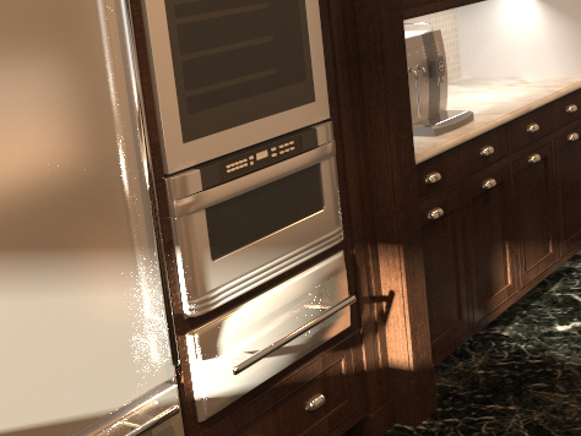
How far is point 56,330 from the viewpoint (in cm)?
255

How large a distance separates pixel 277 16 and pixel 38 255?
3.53 ft

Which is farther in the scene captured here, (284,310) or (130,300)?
(284,310)

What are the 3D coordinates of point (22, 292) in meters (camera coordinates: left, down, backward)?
(0.60, 0.16, -2.46)

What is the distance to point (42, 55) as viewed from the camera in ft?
8.06

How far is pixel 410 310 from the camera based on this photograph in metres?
3.70

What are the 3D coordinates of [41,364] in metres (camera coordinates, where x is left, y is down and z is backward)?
(0.57, 0.33, -2.52)

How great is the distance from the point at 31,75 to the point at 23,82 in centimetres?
3

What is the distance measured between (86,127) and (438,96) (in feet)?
6.83

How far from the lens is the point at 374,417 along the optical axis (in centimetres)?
371

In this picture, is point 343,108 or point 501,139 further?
point 501,139

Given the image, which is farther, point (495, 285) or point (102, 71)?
point (495, 285)

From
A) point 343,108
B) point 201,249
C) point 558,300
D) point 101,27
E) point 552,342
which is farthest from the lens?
point 558,300

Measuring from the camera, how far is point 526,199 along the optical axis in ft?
15.3

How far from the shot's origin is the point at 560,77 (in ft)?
17.1

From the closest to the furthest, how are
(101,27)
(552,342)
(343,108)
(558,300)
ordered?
(101,27), (343,108), (552,342), (558,300)

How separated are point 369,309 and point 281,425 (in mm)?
557

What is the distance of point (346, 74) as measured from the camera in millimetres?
3456

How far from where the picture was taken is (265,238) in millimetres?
3134

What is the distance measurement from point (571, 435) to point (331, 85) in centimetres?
141

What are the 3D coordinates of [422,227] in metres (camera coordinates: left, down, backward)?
(-0.48, 0.03, -3.92)

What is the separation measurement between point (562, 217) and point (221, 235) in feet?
8.10

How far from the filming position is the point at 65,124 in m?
2.53
